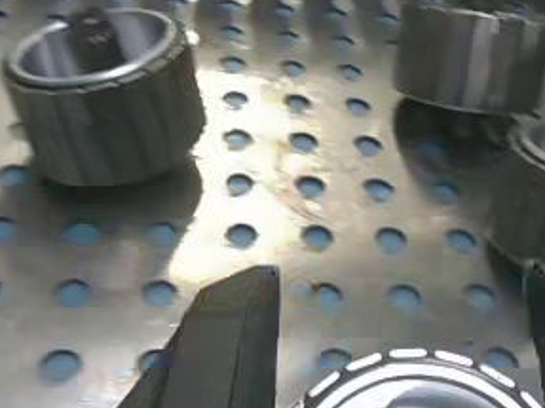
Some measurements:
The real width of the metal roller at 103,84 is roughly 0.035 m.
